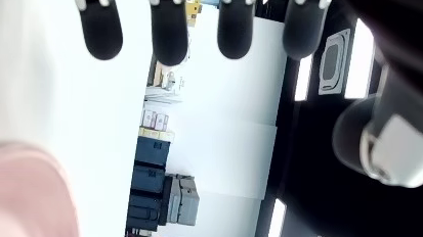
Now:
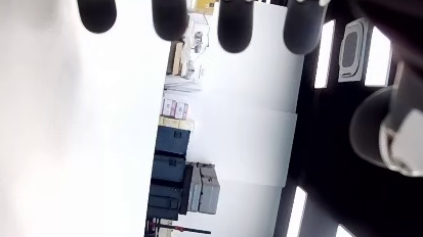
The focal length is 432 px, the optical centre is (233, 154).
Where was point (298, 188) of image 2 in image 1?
[277, 200]
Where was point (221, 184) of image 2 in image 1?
[201, 196]
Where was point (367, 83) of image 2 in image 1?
[347, 96]
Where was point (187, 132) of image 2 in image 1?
[167, 143]
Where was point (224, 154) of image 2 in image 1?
[204, 166]
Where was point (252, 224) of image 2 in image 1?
[231, 236]
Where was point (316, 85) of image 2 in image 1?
[297, 97]
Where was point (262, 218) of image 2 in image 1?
[241, 229]
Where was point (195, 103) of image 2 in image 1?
[175, 115]
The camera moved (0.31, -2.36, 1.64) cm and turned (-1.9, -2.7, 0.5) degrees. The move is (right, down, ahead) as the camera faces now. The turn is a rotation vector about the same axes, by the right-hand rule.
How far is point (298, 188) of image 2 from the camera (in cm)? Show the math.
Match in image 1: (277, 200)
Lens distortion: small
Corrected for the turn = (277, 200) rotated by (1.9, 2.7, -0.5) degrees = (298, 185)
Shift in y = 185 − 188 = -3 px, too small to triangulate
Estimated depth ≈ 440.5 cm
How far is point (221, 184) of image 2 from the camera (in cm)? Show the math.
Match in image 1: (201, 196)
Lens distortion: small
Corrected for the turn = (201, 196) rotated by (1.9, 2.7, -0.5) degrees = (222, 182)
Shift in y = 182 − 184 = -2 px, too small to triangulate
Estimated depth ≈ 435.1 cm
